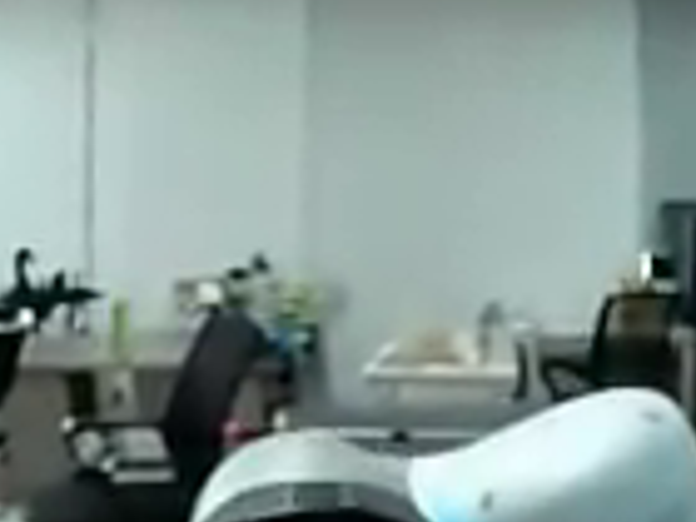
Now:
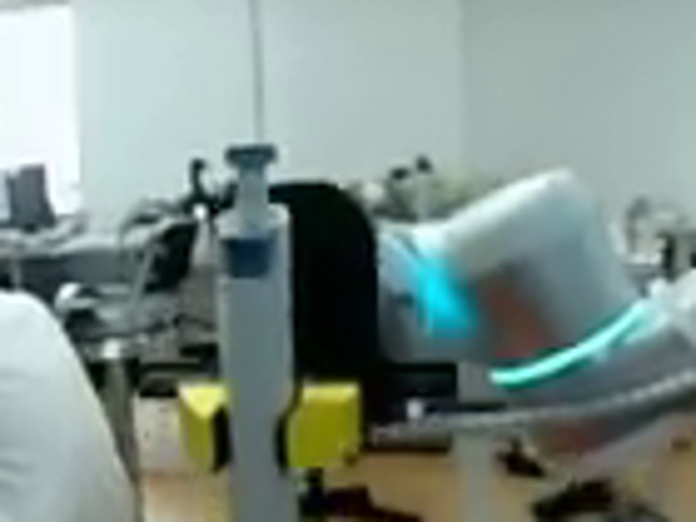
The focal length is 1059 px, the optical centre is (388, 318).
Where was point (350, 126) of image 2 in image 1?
[185, 219]
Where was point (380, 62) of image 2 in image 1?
[219, 152]
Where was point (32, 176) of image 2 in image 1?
out of view
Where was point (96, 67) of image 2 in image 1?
out of view
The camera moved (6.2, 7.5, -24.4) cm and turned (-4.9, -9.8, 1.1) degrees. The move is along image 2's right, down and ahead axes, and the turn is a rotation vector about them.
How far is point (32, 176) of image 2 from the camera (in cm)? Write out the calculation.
Same point in image 1: out of view, so can't triangulate
Estimated depth ≈ 529.8 cm
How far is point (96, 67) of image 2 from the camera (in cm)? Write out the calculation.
Same point in image 1: out of view, so can't triangulate
Estimated depth ≈ 535.5 cm
